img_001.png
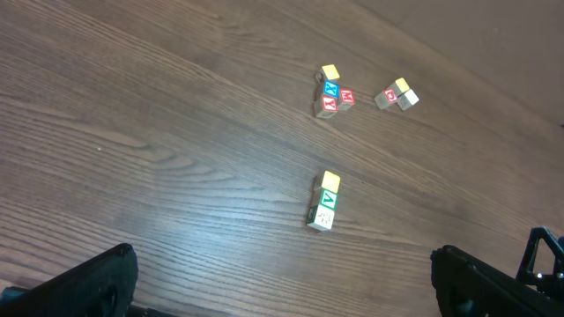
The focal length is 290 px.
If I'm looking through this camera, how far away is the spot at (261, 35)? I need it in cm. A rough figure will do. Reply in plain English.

Measured from the camera, the spot at (261, 35) is 55 centimetres away.

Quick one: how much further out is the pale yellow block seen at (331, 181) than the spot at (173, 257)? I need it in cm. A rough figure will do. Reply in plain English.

The pale yellow block seen at (331, 181) is more remote from the camera than the spot at (173, 257) by 9 centimetres.

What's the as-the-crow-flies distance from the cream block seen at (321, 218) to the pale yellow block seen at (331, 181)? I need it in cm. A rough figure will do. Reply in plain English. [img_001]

The segment joining the cream block seen at (321, 218) and the pale yellow block seen at (331, 181) has a length of 6 centimetres.

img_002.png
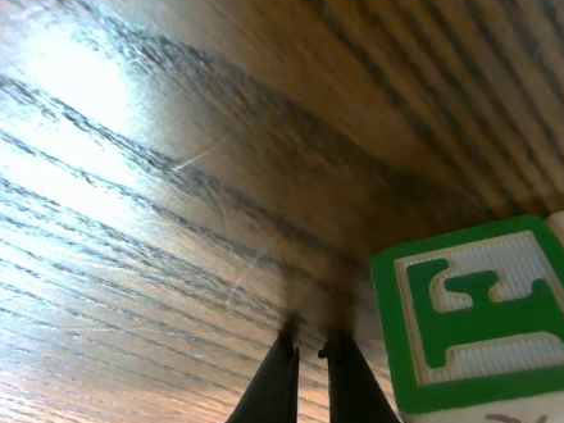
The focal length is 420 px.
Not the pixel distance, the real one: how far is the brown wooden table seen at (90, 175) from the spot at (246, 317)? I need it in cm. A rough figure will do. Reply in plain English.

The straight-line distance between the brown wooden table seen at (90, 175) and the spot at (246, 317) is 4 centimetres.

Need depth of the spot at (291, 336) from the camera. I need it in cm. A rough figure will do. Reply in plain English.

The distance between the camera and the spot at (291, 336) comes out to 9 centimetres.

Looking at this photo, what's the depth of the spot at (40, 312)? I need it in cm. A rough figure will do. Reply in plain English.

In camera coordinates, the spot at (40, 312) has a depth of 9 centimetres.

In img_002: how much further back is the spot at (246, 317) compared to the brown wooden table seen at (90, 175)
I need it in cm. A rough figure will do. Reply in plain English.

Measured from the camera, the spot at (246, 317) sits behind the brown wooden table seen at (90, 175) by 2 centimetres.

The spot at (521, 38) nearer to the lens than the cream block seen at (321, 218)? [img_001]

No.

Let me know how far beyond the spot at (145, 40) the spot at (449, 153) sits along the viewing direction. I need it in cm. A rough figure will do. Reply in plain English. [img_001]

The distance from the camera to the spot at (449, 153) minus the distance to the spot at (145, 40) comes out to 20 centimetres.

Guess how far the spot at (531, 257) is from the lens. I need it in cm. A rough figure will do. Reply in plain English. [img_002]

By my estimate, the spot at (531, 257) is 6 centimetres from the camera.

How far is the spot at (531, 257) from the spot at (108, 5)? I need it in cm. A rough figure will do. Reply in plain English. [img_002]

The vector from the spot at (531, 257) to the spot at (108, 5) has a length of 7 centimetres.

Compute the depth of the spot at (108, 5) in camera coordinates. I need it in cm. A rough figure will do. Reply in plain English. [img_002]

From where the picture was taken, the spot at (108, 5) is about 5 centimetres away.

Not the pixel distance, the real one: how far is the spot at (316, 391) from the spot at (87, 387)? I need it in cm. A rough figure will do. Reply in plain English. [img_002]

The estimated distance from the spot at (87, 387) to the spot at (316, 391) is 6 centimetres.

